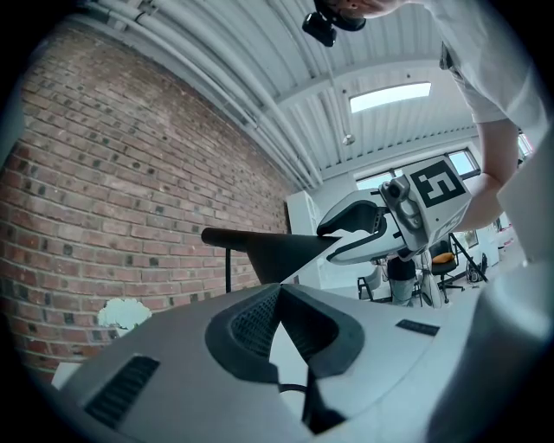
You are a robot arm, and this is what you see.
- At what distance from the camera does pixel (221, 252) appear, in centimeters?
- about 73 centimeters
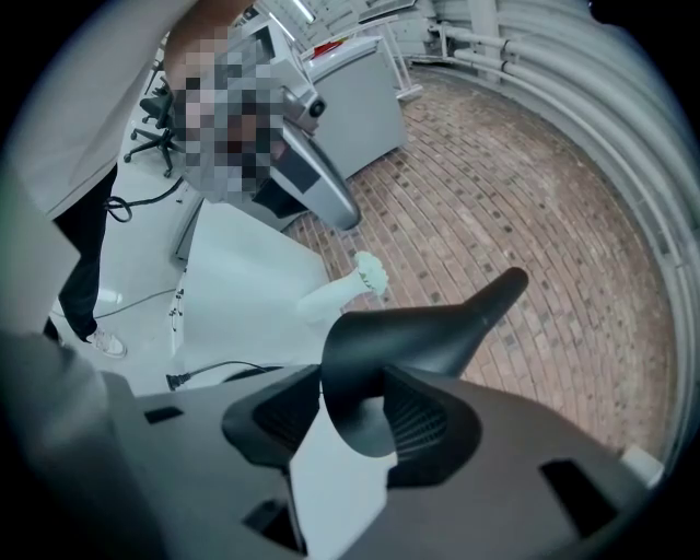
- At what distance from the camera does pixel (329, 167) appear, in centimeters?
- about 14 centimeters
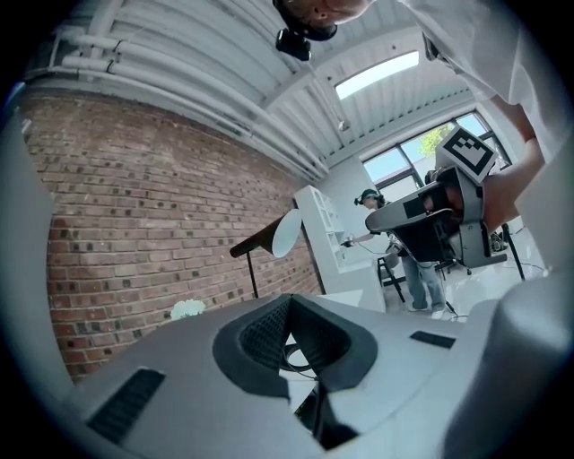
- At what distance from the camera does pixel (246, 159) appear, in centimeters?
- about 139 centimeters
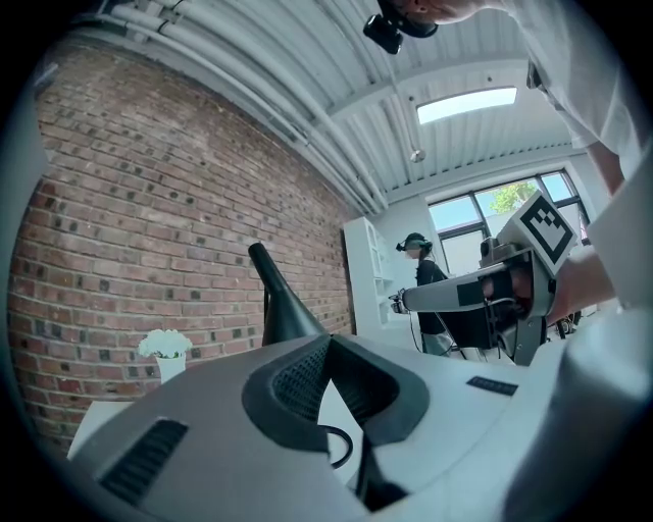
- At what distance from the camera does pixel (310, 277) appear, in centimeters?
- about 114 centimeters
